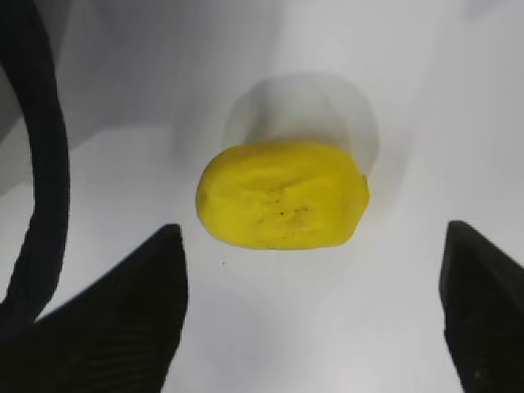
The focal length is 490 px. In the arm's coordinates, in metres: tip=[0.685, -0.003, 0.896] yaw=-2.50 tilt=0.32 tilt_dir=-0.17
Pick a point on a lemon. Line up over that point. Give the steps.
Lemon: pixel (283, 194)
Going straight down, the gripper lands at: (348, 184)
Offset right in the image ≈ -0.023 m
Offset up in the image ≈ -0.002 m
Image right, in the arm's axes = (cos(yaw), sin(yaw)) = (cos(-2.50), sin(-2.50)) = (-0.801, -0.598)
Image up, in the arm's axes = (-sin(yaw), cos(yaw)) = (0.598, -0.801)
Move = offset right × image right + offset up × image up = -0.023 × (-0.801, -0.598) + (-0.002) × (0.598, -0.801) = (0.017, 0.015) m
Goal = tip + move = (0.685, -0.003) + (0.017, 0.015) = (0.702, 0.012) m
Distance to move = √(0.017² + 0.015²) = 0.023 m
Lined up already (within 0.02 m)? 0.023 ≥ 0.02, so no
